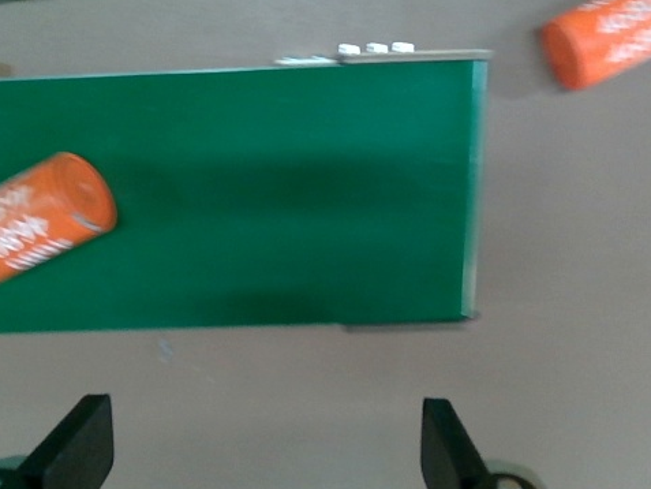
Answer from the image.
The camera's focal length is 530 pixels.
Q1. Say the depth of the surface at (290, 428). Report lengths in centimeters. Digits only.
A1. 42.5

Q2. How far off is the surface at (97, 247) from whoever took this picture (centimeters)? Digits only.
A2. 29.8

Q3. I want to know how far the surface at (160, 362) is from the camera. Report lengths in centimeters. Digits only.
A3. 40.4

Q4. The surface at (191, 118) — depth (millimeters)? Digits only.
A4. 277

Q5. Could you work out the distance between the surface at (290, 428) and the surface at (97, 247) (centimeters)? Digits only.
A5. 21.7

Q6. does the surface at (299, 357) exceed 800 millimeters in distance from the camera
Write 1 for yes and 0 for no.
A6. 0

